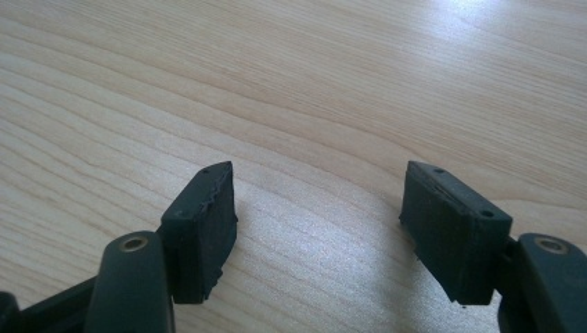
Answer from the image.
The picture puts the surface at (288,60) at a depth of 15 cm.
The distance between the camera and the surface at (514,212) comes out to 11 cm.
Seen from the camera, the surface at (151,208) lies at a depth of 11 cm.
Compared with the surface at (164,257), the surface at (424,282) is farther from the lens by 4 cm.
